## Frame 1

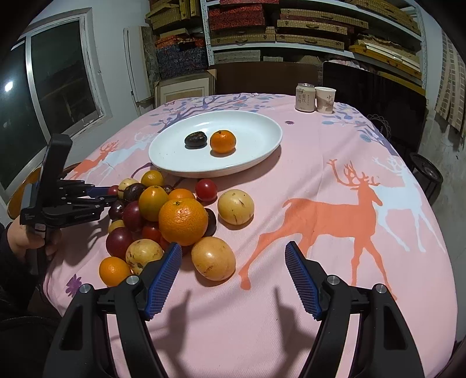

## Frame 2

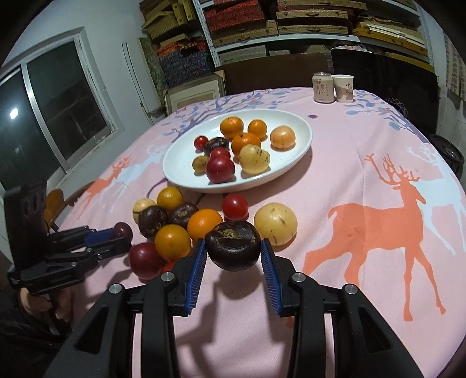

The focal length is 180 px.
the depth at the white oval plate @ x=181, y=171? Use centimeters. About 29.4 cm.
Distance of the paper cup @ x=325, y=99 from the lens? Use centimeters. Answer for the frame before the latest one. About 44.8 cm.
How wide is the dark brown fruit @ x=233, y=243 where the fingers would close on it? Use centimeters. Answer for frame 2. About 3.7 cm.
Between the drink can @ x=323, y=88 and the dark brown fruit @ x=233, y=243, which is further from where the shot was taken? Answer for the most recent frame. The drink can.
